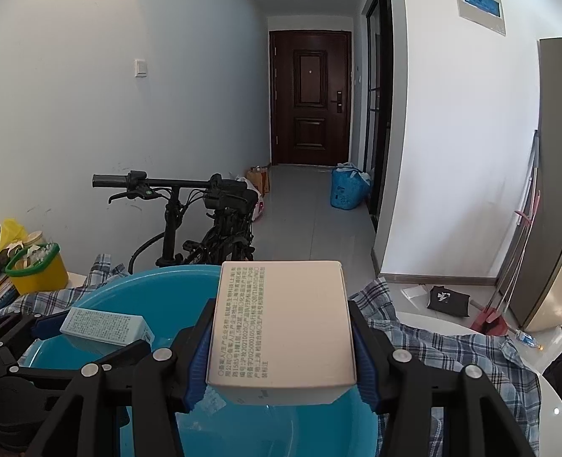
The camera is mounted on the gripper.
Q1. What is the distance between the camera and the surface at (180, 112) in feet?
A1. 4.5 feet

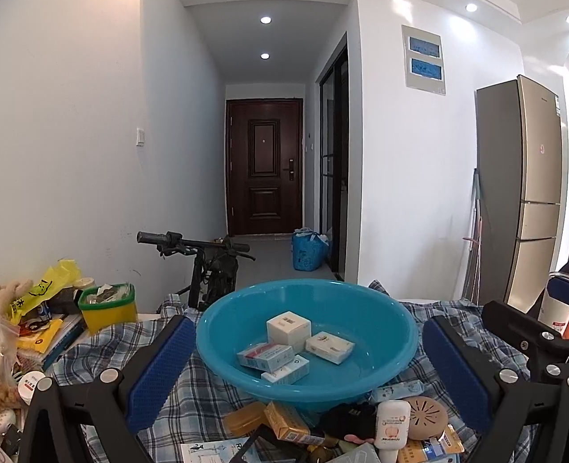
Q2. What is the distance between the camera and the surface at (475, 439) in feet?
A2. 0.7 feet

